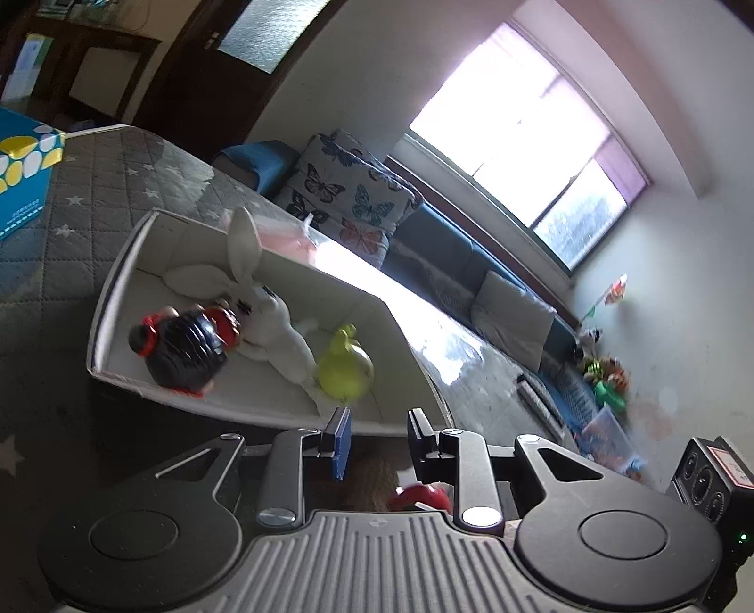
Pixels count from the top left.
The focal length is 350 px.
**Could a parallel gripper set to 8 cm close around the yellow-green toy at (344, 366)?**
yes

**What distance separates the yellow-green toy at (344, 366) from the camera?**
approx. 28.4 cm

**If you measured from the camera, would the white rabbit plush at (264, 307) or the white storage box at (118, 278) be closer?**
the white storage box

